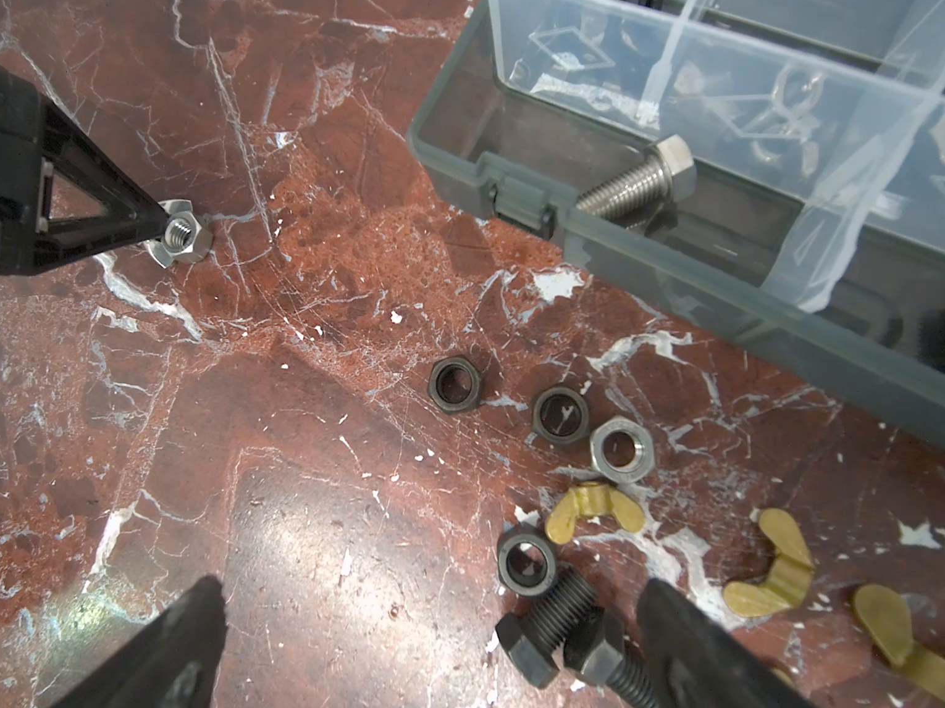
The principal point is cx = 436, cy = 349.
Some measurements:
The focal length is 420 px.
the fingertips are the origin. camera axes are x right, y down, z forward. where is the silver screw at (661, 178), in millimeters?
(98, -120, 77)
